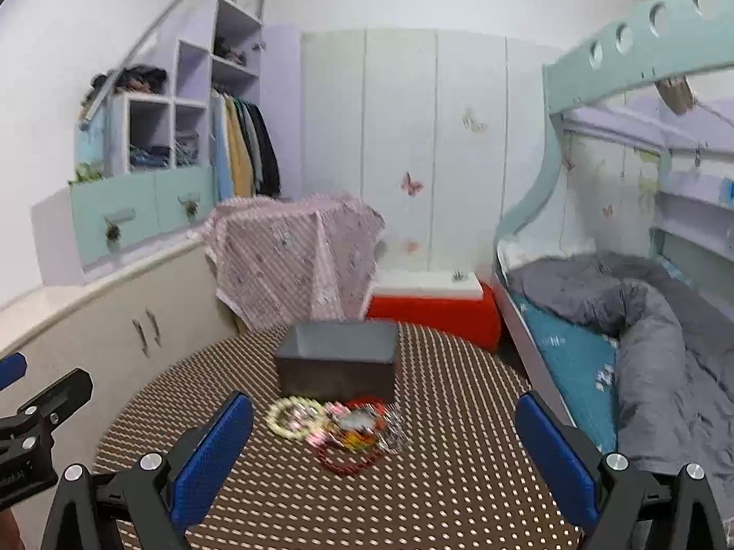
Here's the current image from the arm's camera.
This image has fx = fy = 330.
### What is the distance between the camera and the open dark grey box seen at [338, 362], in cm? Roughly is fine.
approx. 35 cm

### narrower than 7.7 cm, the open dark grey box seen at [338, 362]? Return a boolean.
false

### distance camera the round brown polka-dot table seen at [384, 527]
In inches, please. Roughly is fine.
approx. 9 in

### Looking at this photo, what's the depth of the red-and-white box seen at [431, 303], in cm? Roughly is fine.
approx. 157 cm

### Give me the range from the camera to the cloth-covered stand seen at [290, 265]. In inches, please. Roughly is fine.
approx. 46 in

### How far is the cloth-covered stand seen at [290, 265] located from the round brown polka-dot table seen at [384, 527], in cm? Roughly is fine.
approx. 105 cm

